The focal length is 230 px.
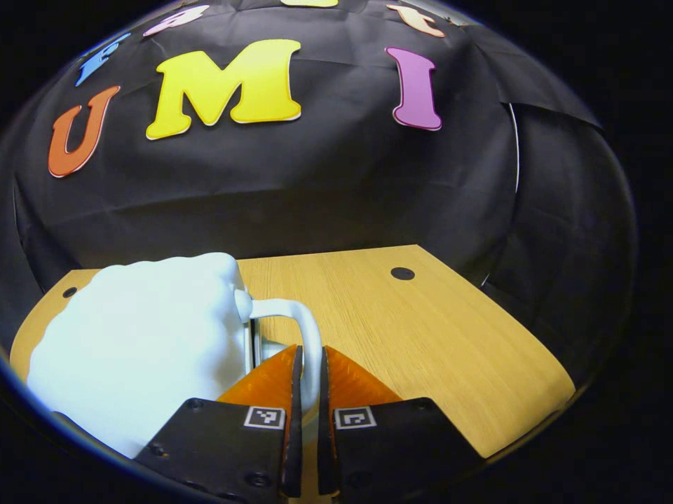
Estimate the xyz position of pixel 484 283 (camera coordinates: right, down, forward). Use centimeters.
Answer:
(57.8, 13.6, 72.0)

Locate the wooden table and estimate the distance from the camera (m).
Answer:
[428,351], 0.283 m

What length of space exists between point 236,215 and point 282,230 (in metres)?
0.108

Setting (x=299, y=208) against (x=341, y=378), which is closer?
(x=341, y=378)

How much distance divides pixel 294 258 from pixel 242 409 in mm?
461

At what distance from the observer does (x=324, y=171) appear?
44.0cm

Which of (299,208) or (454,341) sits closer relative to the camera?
(454,341)

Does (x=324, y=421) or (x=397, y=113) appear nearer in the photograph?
(x=324, y=421)

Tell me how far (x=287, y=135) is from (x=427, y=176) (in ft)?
1.171

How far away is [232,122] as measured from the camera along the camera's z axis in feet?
1.104

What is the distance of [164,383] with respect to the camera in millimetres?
81

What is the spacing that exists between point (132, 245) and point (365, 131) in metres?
0.620

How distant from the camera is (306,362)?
0.119 meters

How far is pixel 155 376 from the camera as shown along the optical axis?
0.081 metres

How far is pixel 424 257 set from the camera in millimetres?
562

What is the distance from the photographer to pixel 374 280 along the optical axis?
451 millimetres

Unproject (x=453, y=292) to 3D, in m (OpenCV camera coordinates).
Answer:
(0.253, 0.097, 0.422)

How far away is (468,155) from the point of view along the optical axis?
0.509 m

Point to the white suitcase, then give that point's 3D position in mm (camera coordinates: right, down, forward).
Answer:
(140,351), at (-125, 74, 87)
